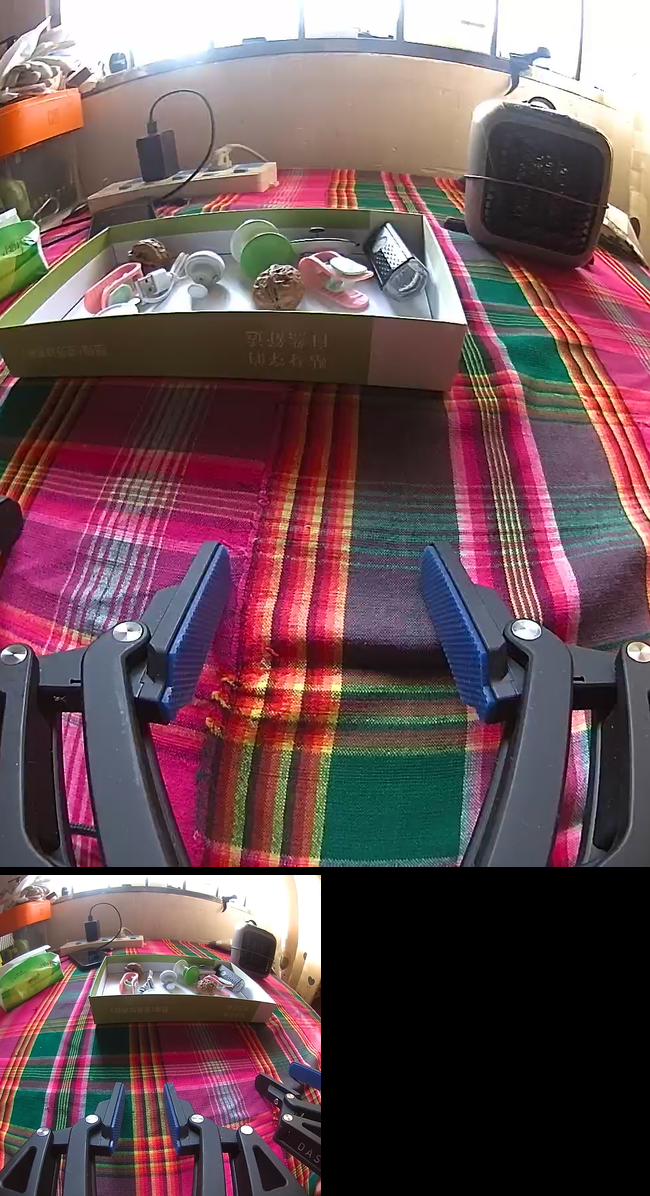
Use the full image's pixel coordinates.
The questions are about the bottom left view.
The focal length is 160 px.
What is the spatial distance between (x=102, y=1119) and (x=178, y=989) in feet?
0.697

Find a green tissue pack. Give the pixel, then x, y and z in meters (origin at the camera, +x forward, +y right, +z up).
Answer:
(28, 979), at (0.202, -0.219, 0.102)

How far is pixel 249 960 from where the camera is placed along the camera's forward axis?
12.74 inches

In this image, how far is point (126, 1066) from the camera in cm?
14.2

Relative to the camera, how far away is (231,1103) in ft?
0.402

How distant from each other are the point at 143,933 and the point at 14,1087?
62.6cm

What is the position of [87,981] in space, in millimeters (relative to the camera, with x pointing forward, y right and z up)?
(255, -125, 96)

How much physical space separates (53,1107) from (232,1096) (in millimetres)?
153

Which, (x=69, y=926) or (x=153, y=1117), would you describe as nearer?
(x=153, y=1117)

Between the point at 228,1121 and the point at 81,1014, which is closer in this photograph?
the point at 228,1121

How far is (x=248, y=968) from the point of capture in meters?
0.335

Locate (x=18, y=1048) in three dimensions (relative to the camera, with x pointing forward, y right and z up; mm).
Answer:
(140, -166, -12)

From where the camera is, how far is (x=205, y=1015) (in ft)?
0.613

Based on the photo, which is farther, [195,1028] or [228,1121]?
[195,1028]

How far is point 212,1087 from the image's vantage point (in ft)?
0.437

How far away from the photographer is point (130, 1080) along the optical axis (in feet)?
0.434

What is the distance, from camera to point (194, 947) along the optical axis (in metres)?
0.489
